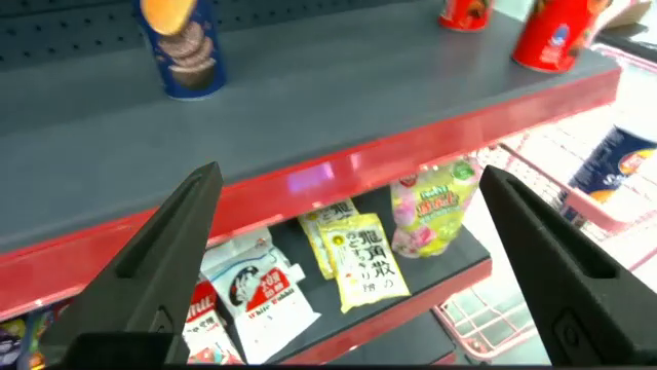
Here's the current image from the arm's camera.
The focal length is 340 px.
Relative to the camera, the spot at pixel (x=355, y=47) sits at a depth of 0.422 meters.
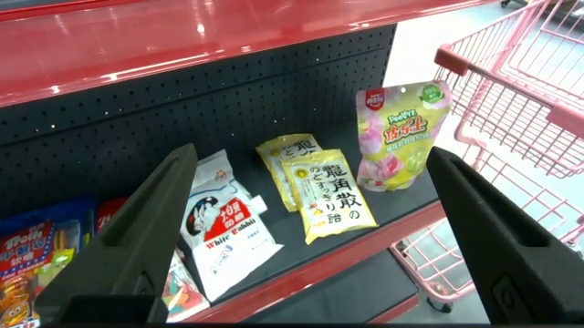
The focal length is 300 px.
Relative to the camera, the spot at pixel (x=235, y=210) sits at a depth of 0.505 meters.
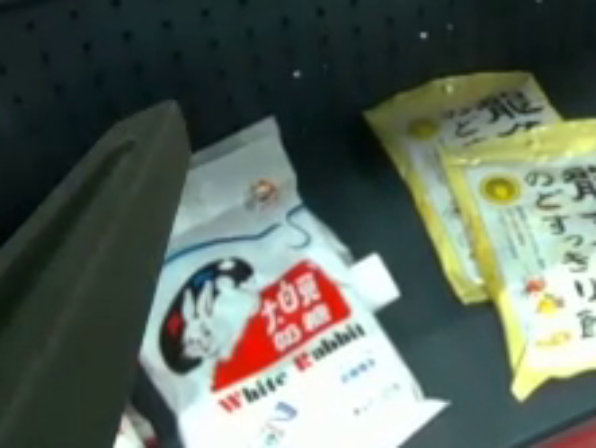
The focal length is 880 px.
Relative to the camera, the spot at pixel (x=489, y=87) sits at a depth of 0.651 meters.
